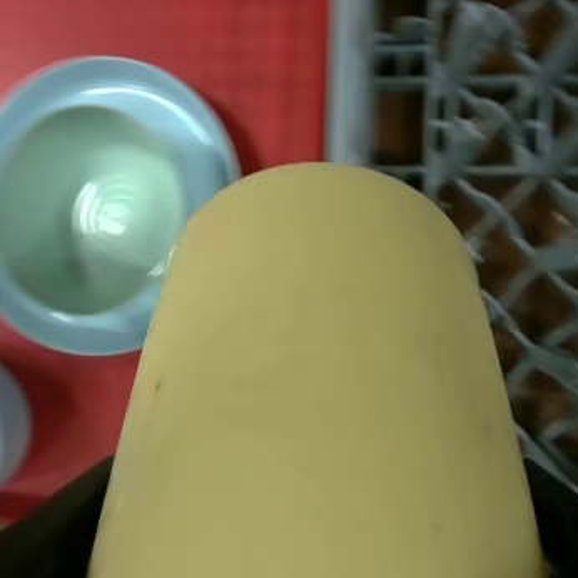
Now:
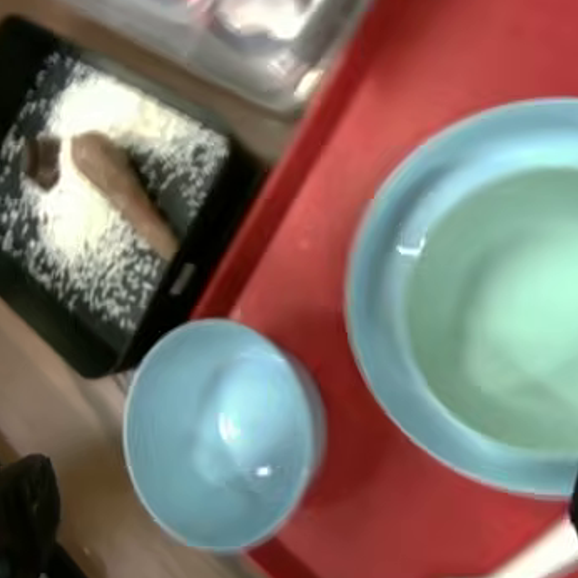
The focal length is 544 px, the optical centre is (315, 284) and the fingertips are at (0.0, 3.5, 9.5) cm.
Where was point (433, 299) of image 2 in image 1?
[34, 245]
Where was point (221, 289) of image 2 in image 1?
out of view
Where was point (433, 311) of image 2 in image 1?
[40, 255]
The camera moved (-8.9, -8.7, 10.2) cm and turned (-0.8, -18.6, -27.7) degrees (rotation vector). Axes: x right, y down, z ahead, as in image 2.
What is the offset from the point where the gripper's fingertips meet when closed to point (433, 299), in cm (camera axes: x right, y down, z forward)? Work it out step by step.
Match in image 1: (34, 245)
Lens distortion: small
Without the rotation = (34, 245) rotated by (0.8, 18.6, 27.7) degrees = (271, 166)
Parallax in x = 271 − 433 = -162 px
Pixels from centre = 271 − 315 = -44 px
Depth = (focal length × move right − pixels from centre × move ahead) ÷ parallax = (544 × (-8.9) − (-44) × 10.2) ÷ (-162) = (-4841.6 − (-448.8)) ÷ (-162) = -4392.8 ÷ (-162) = 27.1 cm
Right of the camera = (x − centre x) × depth ÷ focal length = (433 − 315) × 27.1 ÷ 544 = 5.9 cm
Down from the camera = (y − centre y) × depth ÷ focal length = (299 − 284) × 27.1 ÷ 544 = 0.7 cm
Offset = (right, down, depth) − fingertips = (5.9, 0.7, 27.1) − (0.0, 3.5, 9.5) = (5.9, -2.8, 17.6) cm
If I closed now, would that point be between the fingertips? no
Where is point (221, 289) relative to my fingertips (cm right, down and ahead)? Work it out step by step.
Match in image 1: out of view, so can't triangulate
Depth ≈ 33.7 cm
Right of the camera = (x − centre x) × depth ÷ focal length = (221 − 315) × 33.7 ÷ 544 = -5.8 cm
Down from the camera = (y − centre y) × depth ÷ focal length = (289 − 284) × 33.7 ÷ 544 = 0.3 cm
Offset = (right, down, depth) − fingertips = (-5.8, 0.3, 33.7) − (0.0, 3.5, 9.5) = (-5.8, -3.2, 24.2) cm
If I closed now, would that point be between the fingertips? no
